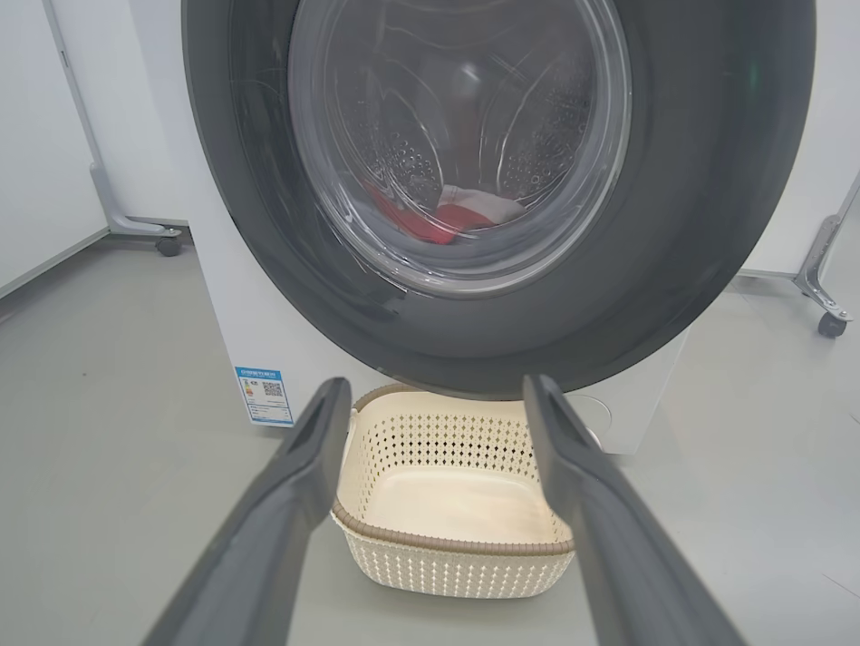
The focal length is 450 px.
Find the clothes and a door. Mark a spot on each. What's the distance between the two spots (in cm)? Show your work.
Clothes: pixel (458, 215), depth: about 54.1 cm
Door: pixel (711, 219), depth: about 28.2 cm
Offset in the image plane: about 16.5 cm
Depth offset = 54.1 - 28.2 = 25.9 cm
Straight-line distance = sqrt(offset in the image plane^2 + depth offset^2) = sqrt(16.5^2 + 25.9^2) = 30.7 cm
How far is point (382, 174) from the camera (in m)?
0.528
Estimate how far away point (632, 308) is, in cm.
34.4
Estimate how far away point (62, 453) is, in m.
0.649
